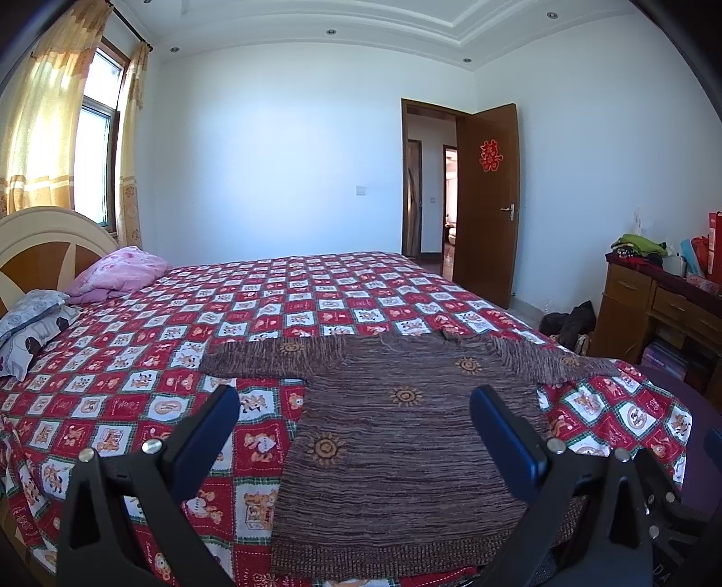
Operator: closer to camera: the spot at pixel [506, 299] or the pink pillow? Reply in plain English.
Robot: The pink pillow is closer to the camera.
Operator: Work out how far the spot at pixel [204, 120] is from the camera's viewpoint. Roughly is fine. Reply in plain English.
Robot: Maybe 1.8 m.
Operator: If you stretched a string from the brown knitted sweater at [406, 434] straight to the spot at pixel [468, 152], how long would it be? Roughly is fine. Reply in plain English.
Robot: 3.1 m or so.
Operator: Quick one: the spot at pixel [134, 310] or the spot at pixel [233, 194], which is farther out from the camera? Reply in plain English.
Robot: The spot at pixel [233, 194] is the farther one.
